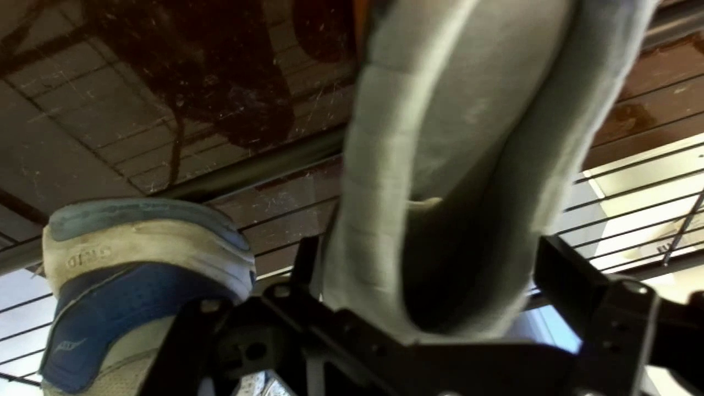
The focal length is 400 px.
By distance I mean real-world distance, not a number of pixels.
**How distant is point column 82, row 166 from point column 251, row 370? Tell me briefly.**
Estimated: 0.345 m.

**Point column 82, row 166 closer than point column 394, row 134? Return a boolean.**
False

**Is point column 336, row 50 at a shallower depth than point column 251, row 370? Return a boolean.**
False

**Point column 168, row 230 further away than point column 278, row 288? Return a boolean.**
True

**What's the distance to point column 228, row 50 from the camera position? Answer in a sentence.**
Point column 228, row 50 sits about 0.301 m away.

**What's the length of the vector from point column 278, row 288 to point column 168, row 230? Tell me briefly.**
Just about 0.094 m.

